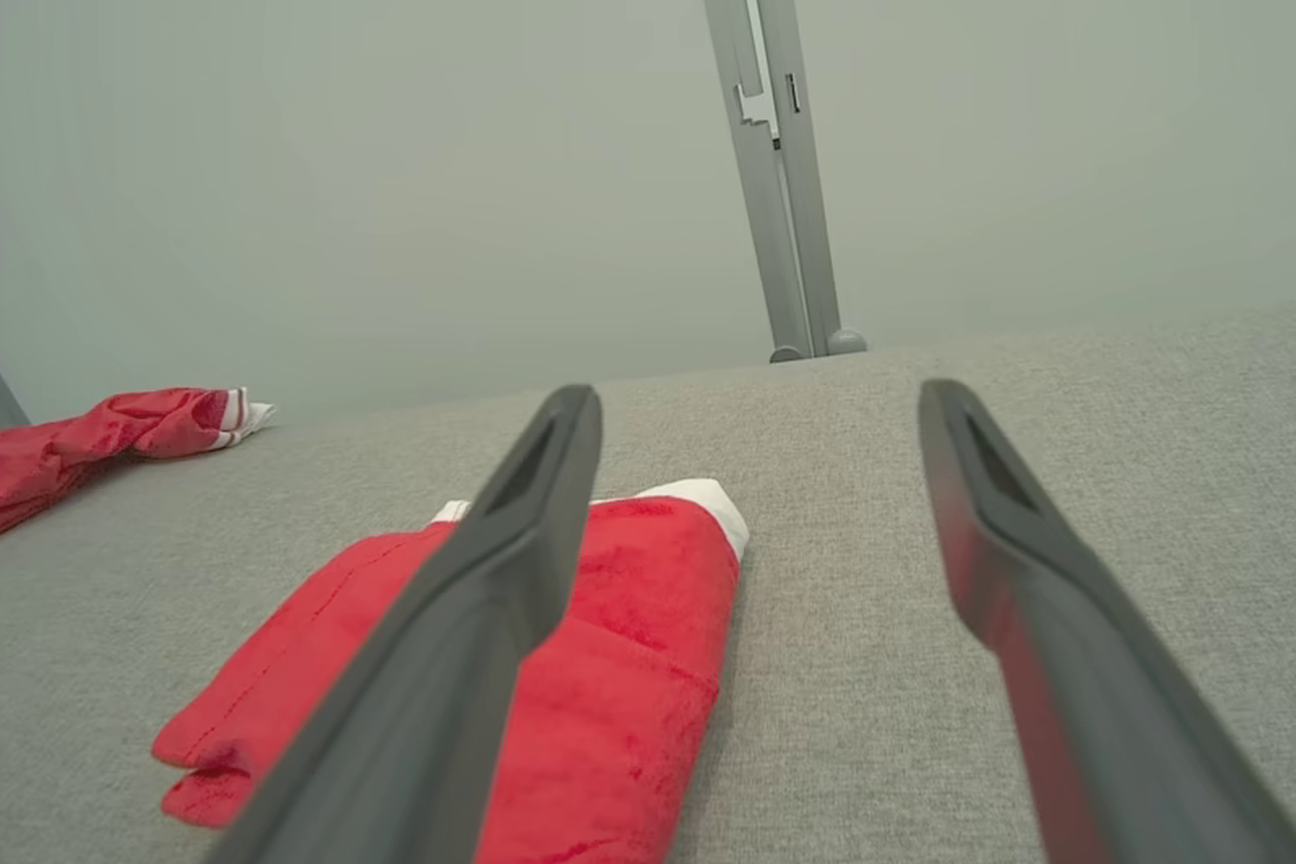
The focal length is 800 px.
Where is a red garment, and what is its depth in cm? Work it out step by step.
Pixel: (12, 470)
Opposite edges: (10, 429), (44, 509)
Size in the image = √((44 − 10)² + (509 − 429)²) = 87 px
Actual size ≈ 5.9 cm
Distance from the camera = focal length × actual size / size in the image = 800 × 5.9 / 87 = 54.3 cm
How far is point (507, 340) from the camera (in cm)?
86.5
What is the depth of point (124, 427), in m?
0.56
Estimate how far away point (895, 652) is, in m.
0.27
